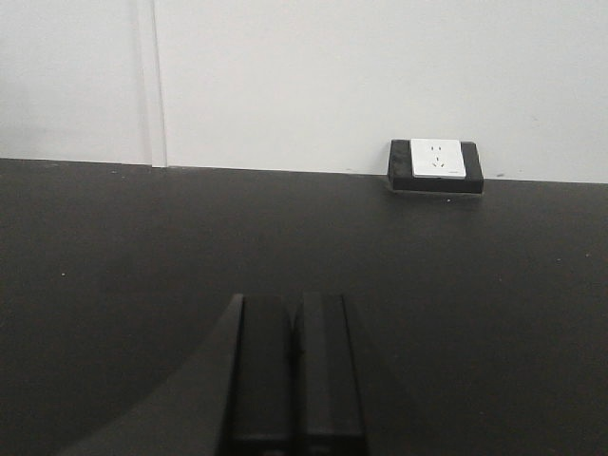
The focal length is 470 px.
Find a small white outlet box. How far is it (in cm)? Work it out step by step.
Location: (435, 157)
Opposite edges: (412, 157), (463, 159)
Size in the image = sqrt((463 - 412)**2 + (159 - 157)**2) = 51 px
Actual size ~ 8.4 cm
Depth = focal length * actual size / size in the image = 470 * 8.4 / 51 = 77.4 cm
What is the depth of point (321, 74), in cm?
79.3
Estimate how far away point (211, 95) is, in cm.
81.3
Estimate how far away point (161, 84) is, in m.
0.807
